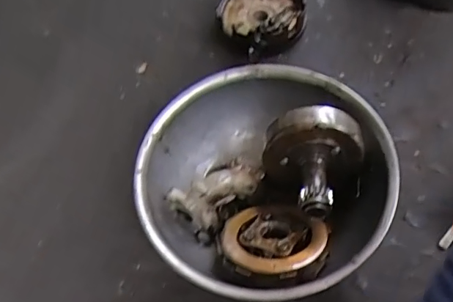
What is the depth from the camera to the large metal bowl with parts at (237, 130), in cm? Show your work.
Edge pixels: (132, 182), (400, 182)
Real size parallel to the image plane ~ 28.6 cm
Size in the image = 400 - 132 = 268 px
Focal length ~ 480 px
Depth = focal length * real size / size in the image = 480 * 28.6 / 268 = 51.2 cm
